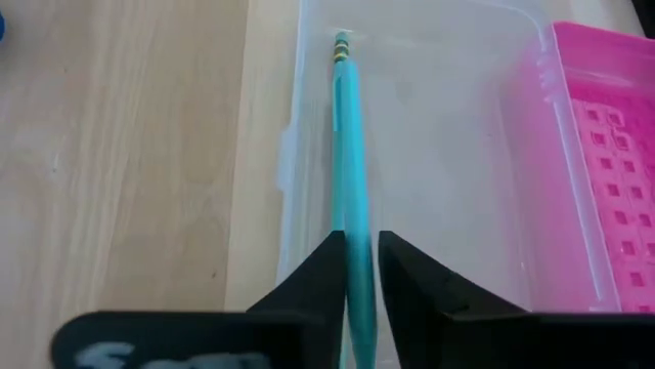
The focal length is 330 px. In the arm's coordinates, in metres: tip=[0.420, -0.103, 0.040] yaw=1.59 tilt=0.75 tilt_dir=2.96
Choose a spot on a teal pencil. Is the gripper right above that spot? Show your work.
Teal pencil: at (348, 175)
Spot straight below the gripper: (360, 242)
Gap right in the picture: about -0.005 m
Gap up in the picture: about 0.022 m
Picture right, in the arm's axes = (cos(yaw), sin(yaw)) = (cos(1.59), sin(1.59)) = (-0.019, 1.000)
Picture up, in the arm's axes = (-sin(yaw), cos(yaw)) = (-1.000, -0.019)
Move = gap right * picture right + gap up * picture up = -0.005 * (-0.019, 1.000) + 0.022 * (-1.000, -0.019) = (-0.022, -0.005) m
New position = tip + move = (0.420, -0.103) + (-0.022, -0.005) = (0.398, -0.108) m
Distance to move = sqrt((-0.022)^2 + (-0.005)^2) = 0.023 m
Lined up (within 0.02 m)? 0.023 >= 0.02, so no
